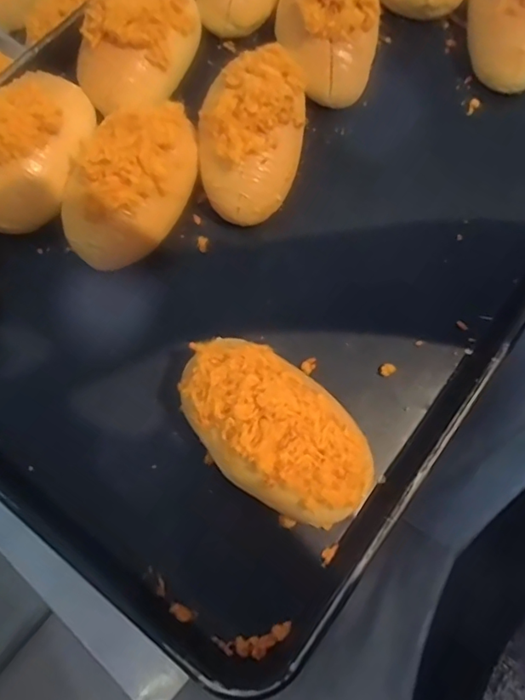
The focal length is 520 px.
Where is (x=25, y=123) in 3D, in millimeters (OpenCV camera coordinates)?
(-151, -144, 323)

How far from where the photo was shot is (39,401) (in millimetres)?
364

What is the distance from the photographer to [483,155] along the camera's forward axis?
403 mm

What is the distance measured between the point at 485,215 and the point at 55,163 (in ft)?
1.019

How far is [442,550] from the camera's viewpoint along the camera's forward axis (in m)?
0.353

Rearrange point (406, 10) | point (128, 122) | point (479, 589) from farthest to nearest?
point (406, 10) > point (479, 589) > point (128, 122)

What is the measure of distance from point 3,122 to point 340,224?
236mm

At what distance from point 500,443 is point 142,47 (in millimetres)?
385

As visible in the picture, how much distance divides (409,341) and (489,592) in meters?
0.189

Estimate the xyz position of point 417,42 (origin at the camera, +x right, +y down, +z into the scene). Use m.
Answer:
(0.131, -0.261, 0.431)

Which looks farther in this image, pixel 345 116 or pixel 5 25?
pixel 5 25

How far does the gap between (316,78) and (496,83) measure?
14.7 centimetres

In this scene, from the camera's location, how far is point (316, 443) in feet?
0.957

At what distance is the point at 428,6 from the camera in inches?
16.44

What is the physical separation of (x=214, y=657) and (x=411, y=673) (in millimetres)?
121

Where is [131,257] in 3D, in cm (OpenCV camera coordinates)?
(-8.9, -6.3, 35.0)

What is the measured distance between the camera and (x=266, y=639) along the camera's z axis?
12.37 inches

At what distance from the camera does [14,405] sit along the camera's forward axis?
355 millimetres

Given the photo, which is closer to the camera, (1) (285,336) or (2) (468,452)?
(1) (285,336)

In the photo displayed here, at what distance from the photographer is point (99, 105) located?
0.380m

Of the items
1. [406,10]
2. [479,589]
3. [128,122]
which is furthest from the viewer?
[406,10]

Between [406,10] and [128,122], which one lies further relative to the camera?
[406,10]

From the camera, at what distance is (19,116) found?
12.57 inches
